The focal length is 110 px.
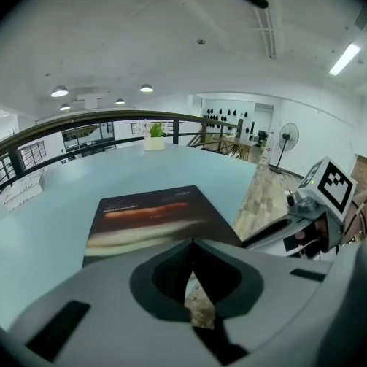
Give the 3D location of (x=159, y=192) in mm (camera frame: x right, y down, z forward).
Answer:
(-57, 23, 257)

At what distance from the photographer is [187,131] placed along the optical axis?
3638 mm

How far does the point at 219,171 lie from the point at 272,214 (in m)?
1.564

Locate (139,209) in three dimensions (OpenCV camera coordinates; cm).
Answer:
(-8.6, 5.0, 20.5)

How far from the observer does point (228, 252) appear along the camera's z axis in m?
0.071

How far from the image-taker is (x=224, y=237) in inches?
6.03

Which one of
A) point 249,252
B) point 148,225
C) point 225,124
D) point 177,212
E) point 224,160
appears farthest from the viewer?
point 225,124

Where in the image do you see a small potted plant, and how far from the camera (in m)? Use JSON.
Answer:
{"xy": [153, 141], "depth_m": 0.592}

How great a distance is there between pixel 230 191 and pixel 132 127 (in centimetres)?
862.0

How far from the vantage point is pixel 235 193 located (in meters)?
0.268

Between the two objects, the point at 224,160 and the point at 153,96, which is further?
the point at 153,96

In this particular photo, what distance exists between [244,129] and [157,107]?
449.6 centimetres

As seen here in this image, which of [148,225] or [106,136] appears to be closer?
[148,225]

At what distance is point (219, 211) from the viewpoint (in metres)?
0.210

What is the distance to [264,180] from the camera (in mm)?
2238

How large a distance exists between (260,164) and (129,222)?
166.36 inches

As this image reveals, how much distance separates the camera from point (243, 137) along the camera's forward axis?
4.617 meters

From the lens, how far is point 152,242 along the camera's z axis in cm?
14.7
